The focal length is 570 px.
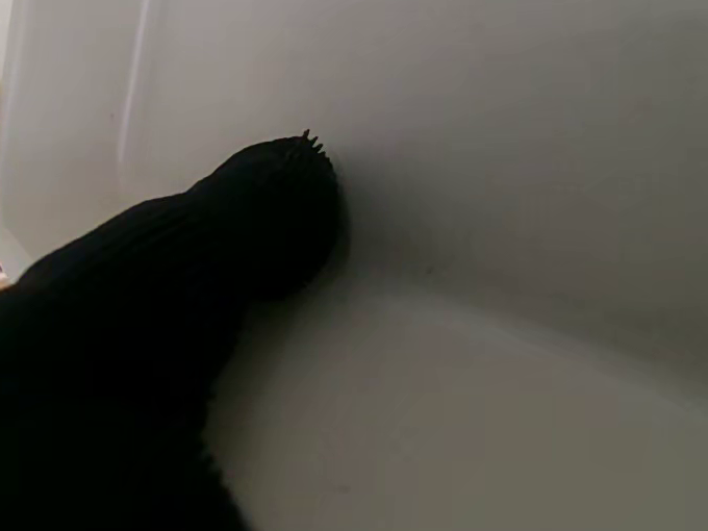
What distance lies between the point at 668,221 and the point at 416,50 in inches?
1.98

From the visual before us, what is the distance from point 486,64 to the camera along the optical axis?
3.78 inches

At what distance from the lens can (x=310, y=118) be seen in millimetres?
122

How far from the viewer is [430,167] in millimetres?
103

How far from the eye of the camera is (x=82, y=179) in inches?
6.65

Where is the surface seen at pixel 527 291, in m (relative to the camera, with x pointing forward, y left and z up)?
(0.093, -0.026, -0.004)

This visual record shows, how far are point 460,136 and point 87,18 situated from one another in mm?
130

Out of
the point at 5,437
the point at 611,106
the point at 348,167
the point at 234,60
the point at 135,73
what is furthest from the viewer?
the point at 135,73

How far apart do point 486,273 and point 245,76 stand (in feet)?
0.256

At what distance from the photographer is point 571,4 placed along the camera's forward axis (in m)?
0.087

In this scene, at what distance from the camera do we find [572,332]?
0.089 metres

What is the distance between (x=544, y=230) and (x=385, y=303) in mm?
31

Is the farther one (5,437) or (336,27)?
(336,27)

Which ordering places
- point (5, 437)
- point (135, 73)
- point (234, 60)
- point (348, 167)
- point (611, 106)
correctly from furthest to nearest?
point (135, 73), point (234, 60), point (348, 167), point (611, 106), point (5, 437)

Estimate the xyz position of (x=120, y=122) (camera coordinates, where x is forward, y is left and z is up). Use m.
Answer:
(0.172, 0.075, 0.046)

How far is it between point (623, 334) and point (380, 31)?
0.068 meters

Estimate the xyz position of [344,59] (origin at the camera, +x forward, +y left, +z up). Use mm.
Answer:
(115, 2, 42)

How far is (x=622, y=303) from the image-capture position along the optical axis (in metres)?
0.084

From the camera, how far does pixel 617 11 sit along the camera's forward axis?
0.083m

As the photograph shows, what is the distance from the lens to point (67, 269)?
0.209 ft

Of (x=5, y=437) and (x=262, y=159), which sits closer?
(x=5, y=437)

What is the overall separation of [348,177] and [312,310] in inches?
1.09

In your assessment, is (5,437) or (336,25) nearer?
(5,437)
